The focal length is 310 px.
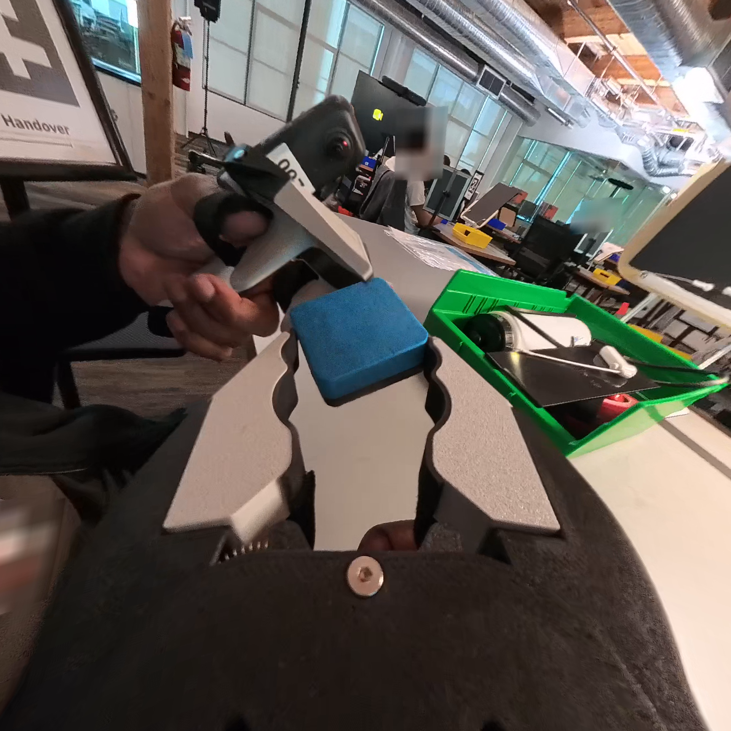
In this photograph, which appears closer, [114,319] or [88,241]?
[88,241]

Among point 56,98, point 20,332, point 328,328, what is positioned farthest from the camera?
point 56,98

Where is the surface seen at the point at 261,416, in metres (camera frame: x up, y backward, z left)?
(-0.014, -0.087, 0.029)

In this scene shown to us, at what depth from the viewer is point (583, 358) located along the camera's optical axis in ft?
1.13

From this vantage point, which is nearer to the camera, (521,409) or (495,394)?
(495,394)

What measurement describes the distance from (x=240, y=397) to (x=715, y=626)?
1.173 feet

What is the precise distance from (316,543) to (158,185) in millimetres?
249

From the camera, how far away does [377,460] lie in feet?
0.75

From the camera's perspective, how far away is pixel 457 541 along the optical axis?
59 millimetres

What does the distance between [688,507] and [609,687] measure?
1.406 ft

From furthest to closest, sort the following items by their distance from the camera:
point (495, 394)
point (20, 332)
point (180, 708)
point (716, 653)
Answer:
point (20, 332) → point (716, 653) → point (495, 394) → point (180, 708)

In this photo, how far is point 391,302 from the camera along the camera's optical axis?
0.14 metres

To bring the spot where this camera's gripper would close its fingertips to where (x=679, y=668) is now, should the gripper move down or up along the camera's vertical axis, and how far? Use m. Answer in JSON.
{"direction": "down", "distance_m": 0.060}

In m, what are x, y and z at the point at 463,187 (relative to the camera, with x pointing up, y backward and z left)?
(1.244, -2.148, -0.689)

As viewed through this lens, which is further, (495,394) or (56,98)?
(56,98)

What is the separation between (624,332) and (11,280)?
67.3 cm

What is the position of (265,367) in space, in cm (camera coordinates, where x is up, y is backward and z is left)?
(-0.1, -10.7, 3.5)

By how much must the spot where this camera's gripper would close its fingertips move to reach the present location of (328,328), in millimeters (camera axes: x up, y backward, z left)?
(1, 20, 14)

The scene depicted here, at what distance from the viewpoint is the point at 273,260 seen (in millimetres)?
147

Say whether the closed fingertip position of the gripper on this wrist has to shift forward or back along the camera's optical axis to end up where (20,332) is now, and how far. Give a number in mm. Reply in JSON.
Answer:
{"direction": "forward", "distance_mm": 101}

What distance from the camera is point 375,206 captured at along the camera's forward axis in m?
2.44

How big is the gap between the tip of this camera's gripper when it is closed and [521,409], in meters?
0.19

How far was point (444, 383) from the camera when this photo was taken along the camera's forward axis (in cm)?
10.3

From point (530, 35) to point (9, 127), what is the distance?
20.100 ft

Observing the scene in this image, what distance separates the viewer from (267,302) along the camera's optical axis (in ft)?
0.68

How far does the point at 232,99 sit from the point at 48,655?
6.75m

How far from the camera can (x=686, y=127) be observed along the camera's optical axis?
15.142 feet
